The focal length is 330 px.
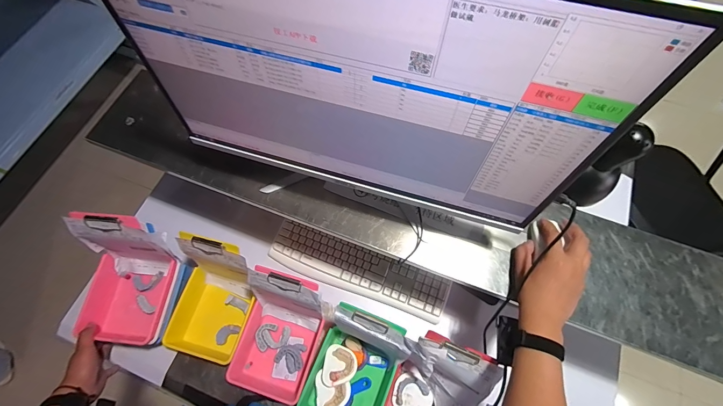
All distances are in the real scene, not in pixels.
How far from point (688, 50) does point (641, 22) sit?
4.1 cm

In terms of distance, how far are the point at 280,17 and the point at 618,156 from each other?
23.28 inches

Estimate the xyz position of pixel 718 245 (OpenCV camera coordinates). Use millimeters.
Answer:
(1193, 143, 1087)

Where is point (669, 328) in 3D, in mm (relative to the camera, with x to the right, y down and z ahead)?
(471, 192, 498)

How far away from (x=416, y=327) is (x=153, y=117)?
0.708 metres

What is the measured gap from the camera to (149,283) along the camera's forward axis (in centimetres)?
69.5

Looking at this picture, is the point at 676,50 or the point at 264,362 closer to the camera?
the point at 676,50

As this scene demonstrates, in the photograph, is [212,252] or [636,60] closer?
[636,60]

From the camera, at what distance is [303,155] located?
483 millimetres

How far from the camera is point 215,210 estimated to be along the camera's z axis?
86.8 cm

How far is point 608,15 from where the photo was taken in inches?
8.90

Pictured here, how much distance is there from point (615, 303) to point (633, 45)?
444 millimetres

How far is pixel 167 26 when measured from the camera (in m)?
0.347

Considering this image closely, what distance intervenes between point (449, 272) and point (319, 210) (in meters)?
0.357

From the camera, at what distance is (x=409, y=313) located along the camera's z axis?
2.376 ft

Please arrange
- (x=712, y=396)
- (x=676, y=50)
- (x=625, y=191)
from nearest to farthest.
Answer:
1. (x=676, y=50)
2. (x=625, y=191)
3. (x=712, y=396)

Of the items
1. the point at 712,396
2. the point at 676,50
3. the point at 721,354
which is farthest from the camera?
the point at 712,396

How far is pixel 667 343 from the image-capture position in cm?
49.4

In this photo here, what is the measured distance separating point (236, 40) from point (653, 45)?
35.6 centimetres

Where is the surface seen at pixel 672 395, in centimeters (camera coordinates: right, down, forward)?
(121.0, 75.0, 126.7)

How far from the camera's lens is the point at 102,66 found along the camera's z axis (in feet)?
5.023

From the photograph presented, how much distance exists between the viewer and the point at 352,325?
569 millimetres
